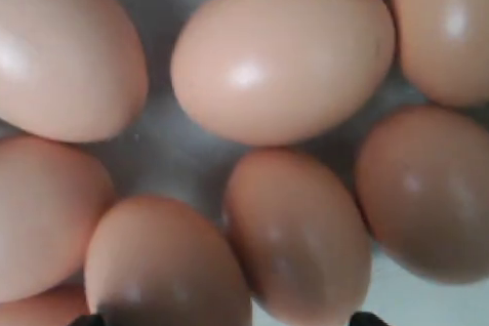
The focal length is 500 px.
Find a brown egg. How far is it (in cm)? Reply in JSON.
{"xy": [440, 189], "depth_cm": 12.6}
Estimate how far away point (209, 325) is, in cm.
11.9
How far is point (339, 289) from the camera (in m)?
0.13
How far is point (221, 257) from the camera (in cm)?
12.7
